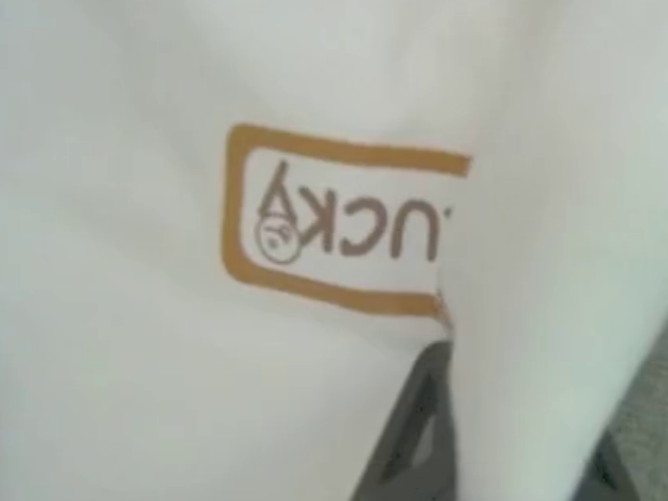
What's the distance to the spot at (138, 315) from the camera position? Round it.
The depth is 15 cm.
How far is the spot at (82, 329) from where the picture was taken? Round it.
It's about 15 cm away.
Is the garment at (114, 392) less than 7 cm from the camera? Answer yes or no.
No
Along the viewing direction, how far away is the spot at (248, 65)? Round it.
Around 14 cm.
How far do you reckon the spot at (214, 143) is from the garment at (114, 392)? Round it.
Estimated: 5 cm.
